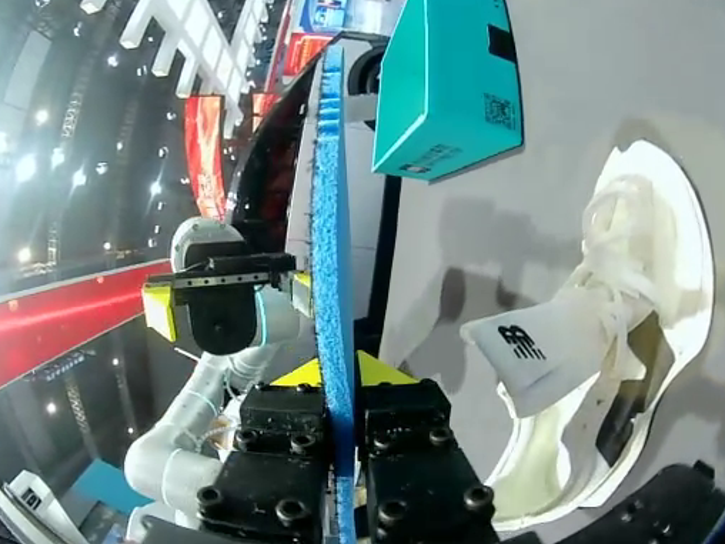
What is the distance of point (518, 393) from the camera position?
101mm

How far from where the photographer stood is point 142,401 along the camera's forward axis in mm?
5380

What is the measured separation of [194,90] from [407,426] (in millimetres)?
7625

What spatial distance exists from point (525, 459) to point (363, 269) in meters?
2.497

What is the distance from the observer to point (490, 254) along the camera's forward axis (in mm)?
410

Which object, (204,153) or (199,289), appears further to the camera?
(204,153)

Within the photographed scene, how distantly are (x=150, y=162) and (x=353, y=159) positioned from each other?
516.0 cm

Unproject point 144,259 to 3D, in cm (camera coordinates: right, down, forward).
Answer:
(-474.2, -17.7, 538.7)

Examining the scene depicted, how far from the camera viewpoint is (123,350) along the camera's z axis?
4.882 metres

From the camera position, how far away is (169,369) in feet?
18.579

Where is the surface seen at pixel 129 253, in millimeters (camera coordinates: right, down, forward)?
(-4864, -273, 4960)

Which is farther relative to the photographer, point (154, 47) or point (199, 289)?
point (154, 47)

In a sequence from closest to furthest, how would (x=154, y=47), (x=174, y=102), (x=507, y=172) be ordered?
1. (x=507, y=172)
2. (x=154, y=47)
3. (x=174, y=102)

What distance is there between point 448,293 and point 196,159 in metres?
6.656

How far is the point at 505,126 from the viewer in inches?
12.42

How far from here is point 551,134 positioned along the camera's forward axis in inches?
10.60

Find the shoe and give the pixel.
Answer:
[610,330]

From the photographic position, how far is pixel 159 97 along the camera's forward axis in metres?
4.521
